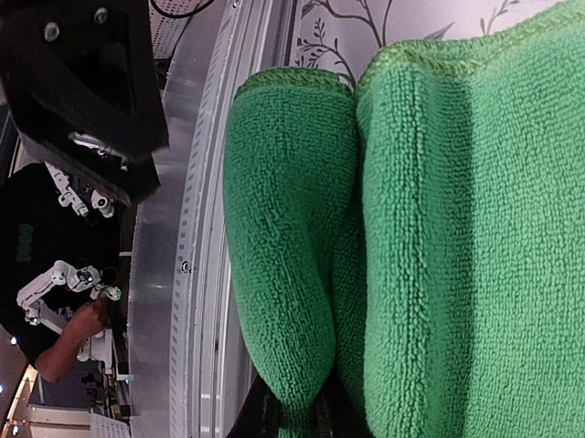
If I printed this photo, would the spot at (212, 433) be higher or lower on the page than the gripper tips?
lower
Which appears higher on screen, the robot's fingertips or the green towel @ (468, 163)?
the green towel @ (468, 163)
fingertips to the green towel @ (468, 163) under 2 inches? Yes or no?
no
